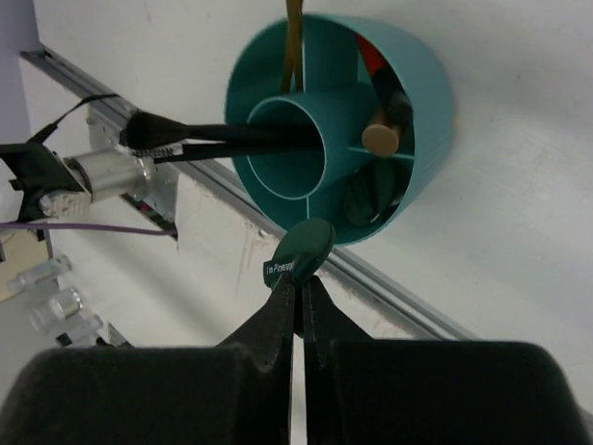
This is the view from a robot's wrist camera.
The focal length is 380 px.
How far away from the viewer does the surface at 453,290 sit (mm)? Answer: About 328 millimeters.
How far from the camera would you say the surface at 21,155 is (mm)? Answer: About 418 millimeters.
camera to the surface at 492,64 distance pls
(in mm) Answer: About 248 millimeters.
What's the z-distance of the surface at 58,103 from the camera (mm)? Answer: About 603 millimeters.
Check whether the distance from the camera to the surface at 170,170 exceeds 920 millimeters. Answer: No.
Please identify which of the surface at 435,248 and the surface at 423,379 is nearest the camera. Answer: The surface at 423,379.
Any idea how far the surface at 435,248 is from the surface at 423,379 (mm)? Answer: About 310 millimeters.
